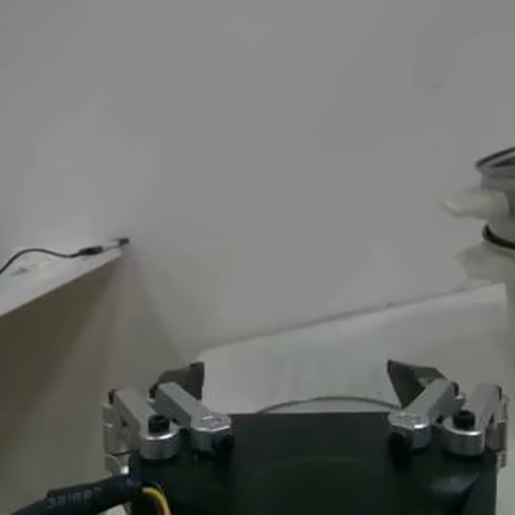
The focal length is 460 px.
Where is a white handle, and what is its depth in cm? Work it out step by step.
Position in the image: (479, 203)
Opposite edges: (446, 199), (508, 206)
Size in the image = sqrt((508 - 446)^2 + (206 - 199)^2) = 62 px
Actual size ≈ 5.9 cm
Depth = focal length * actual size / size in the image = 460 * 5.9 / 62 = 43.8 cm
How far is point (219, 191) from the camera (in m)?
0.759
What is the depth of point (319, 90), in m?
0.707
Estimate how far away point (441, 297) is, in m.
0.742
